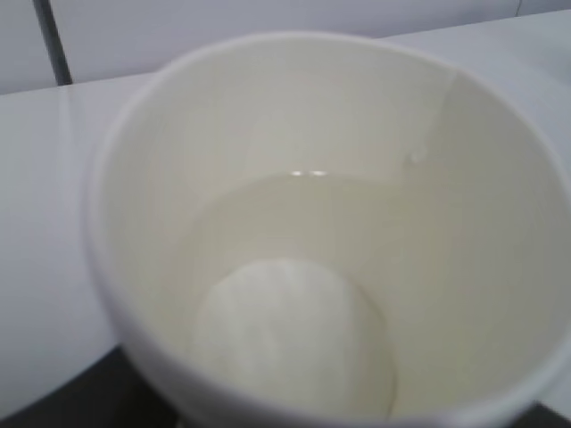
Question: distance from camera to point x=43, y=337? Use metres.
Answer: 0.13

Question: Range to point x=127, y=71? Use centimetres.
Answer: 29

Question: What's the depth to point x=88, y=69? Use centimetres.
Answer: 27

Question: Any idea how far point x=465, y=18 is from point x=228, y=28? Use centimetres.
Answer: 23

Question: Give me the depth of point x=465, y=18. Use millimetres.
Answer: 397

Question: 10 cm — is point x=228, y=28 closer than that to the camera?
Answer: Nope.

